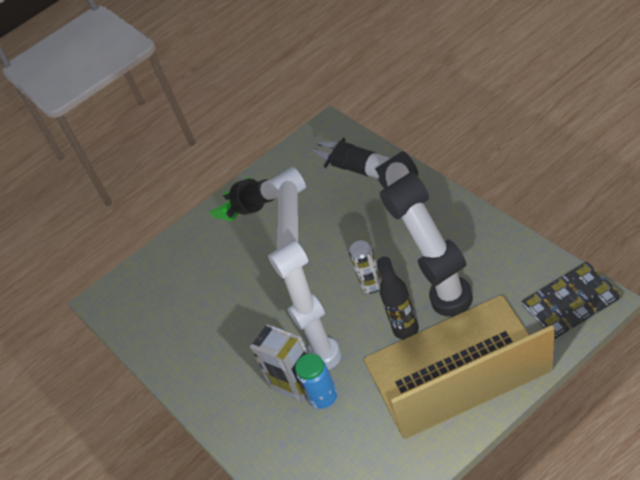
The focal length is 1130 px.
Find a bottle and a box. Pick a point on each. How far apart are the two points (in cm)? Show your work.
Bottle: pixel (396, 301), depth ~ 239.1 cm
Box: pixel (280, 360), depth ~ 234.1 cm
Difference across the image ~ 27.2 cm
Depth difference = 239.1 - 234.1 = 5.0 cm
Straight-line distance = sqrt(difference across the image**2 + depth difference**2) = sqrt(27.2**2 + 5.0**2) = 27.7 cm
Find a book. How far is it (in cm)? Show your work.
Position in the image: (571, 299)
Edge pixels: (536, 320), (604, 279)
Size in the image = sqrt((604 - 536)**2 + (320 - 279)**2) = 79 px
True size ~ 17.8 cm
Distance = focal length * true size / size in the image = 1130 * 17.8 / 79 = 254.6 cm
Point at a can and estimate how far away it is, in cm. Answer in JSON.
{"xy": [365, 266], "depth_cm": 252.6}
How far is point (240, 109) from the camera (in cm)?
422.3
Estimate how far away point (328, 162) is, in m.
2.756
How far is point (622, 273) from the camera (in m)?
3.265
